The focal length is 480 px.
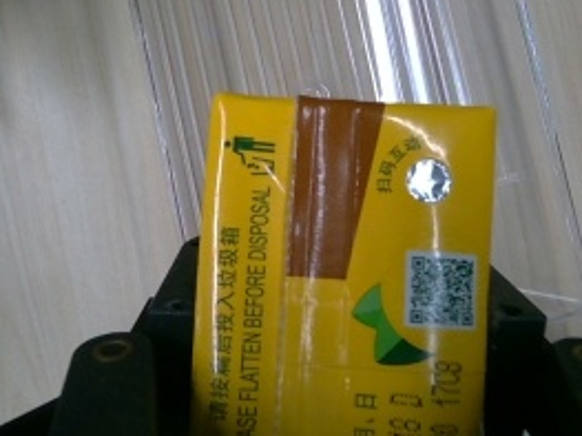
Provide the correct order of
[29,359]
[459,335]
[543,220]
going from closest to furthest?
1. [459,335]
2. [29,359]
3. [543,220]

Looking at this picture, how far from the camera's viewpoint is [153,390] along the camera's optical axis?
61 mm

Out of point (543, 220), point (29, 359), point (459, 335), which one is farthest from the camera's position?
point (543, 220)

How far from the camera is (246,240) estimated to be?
70 millimetres

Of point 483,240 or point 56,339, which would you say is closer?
point 483,240

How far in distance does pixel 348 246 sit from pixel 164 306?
1.22 inches

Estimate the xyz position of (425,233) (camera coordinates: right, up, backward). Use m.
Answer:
(0.019, -0.002, -0.069)

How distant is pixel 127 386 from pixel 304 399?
0.97 inches

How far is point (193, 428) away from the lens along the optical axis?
0.07 metres

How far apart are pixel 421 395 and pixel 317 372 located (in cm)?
1.5

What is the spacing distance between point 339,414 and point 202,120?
0.21 meters

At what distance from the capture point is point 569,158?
0.27 m

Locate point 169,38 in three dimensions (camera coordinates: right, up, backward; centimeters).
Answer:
(-6.6, 9.8, -26.2)

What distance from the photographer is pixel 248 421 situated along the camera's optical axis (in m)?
0.07

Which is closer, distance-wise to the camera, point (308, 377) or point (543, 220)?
point (308, 377)

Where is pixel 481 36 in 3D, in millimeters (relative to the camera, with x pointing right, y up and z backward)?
(106, 102, -275)

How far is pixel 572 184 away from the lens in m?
0.27

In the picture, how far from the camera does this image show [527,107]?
274 millimetres

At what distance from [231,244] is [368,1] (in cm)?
24.3

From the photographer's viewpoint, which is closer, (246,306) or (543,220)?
(246,306)

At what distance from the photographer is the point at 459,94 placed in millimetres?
271

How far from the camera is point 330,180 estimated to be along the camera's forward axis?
7.0cm
